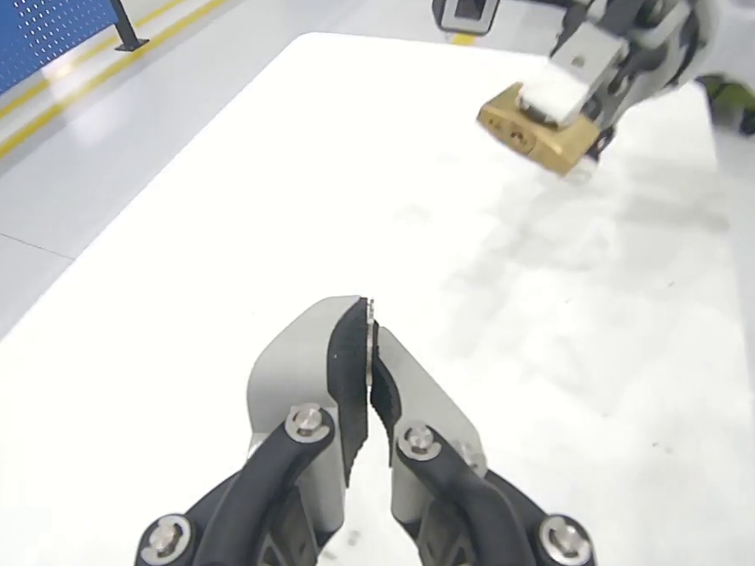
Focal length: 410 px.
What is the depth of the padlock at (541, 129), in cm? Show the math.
Real span ≈ 4.6 cm
Edges: (487, 100), (585, 153)
Span in the image = √((585 − 487)² + (153 − 100)²) = 111 px
Depth = focal length × real span ÷ span in the image = 410 × 4.6 ÷ 111 = 17.0 cm
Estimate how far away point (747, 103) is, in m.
1.405
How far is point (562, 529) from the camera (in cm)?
7.4
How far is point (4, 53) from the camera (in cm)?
154.1
